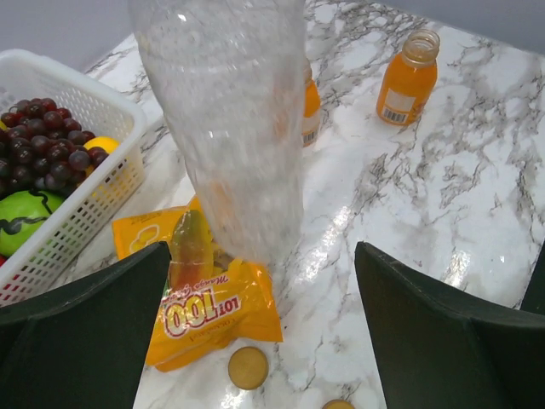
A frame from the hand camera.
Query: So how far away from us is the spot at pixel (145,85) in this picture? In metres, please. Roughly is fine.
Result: It's about 0.53 m away.
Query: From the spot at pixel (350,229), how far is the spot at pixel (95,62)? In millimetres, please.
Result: They're about 514 mm apart.
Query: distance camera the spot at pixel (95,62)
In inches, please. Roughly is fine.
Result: 22 in or so.
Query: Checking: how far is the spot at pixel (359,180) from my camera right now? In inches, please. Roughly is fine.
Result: Depth: 17 in.
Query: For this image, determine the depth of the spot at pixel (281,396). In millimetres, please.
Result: 326 mm or so.
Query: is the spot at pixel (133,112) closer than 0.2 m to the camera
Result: nope
